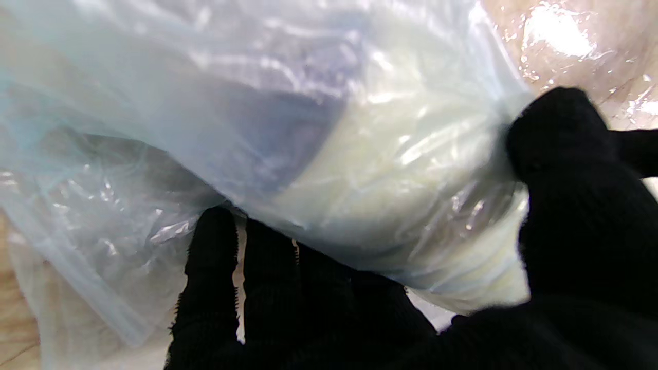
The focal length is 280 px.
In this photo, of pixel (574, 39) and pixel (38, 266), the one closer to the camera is pixel (38, 266).
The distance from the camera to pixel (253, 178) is 0.10 meters.
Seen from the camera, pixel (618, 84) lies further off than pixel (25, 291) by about 0.12 meters.
